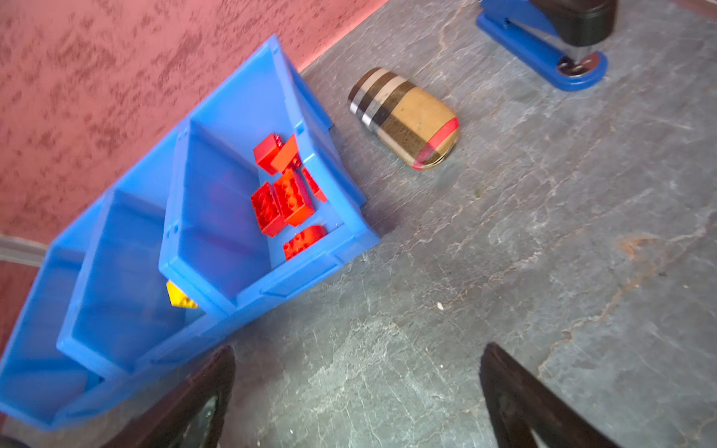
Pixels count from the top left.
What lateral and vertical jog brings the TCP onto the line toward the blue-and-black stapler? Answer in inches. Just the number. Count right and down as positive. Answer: (+6.6, -4.9)
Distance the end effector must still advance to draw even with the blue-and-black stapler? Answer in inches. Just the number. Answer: 6.3
